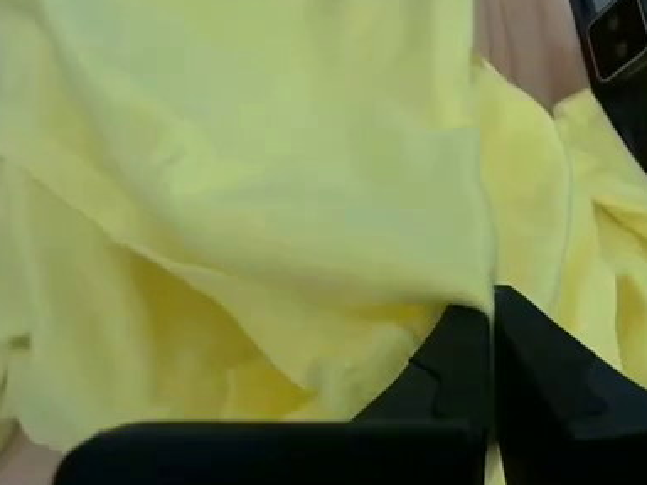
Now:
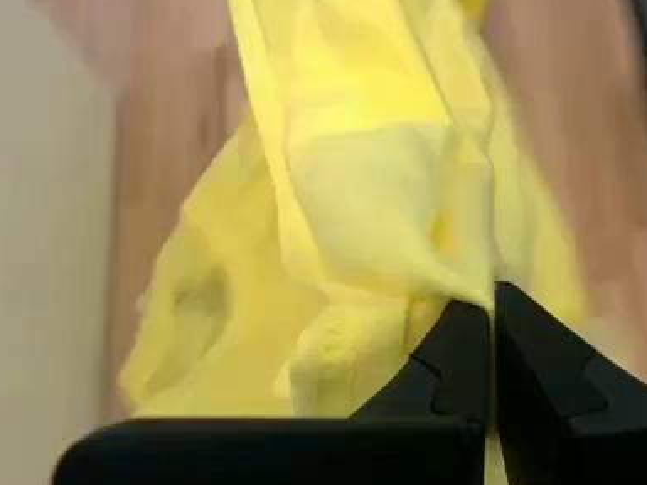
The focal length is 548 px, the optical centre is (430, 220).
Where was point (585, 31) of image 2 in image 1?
out of view
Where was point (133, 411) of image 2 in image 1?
out of view
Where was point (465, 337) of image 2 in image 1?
on the gripper
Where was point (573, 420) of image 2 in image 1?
on the gripper
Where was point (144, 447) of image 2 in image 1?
on the gripper
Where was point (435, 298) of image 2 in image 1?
moved
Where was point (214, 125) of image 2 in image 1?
out of view
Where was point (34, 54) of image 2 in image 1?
out of view
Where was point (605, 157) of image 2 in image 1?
hidden
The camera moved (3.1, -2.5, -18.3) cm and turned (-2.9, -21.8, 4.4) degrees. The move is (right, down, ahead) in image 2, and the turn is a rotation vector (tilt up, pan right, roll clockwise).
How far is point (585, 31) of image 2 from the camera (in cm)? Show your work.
Same point in image 1: out of view, so can't triangulate
Estimated depth: about 48.9 cm
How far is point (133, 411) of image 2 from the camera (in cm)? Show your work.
Same point in image 1: out of view, so can't triangulate
Estimated depth: about 38.8 cm
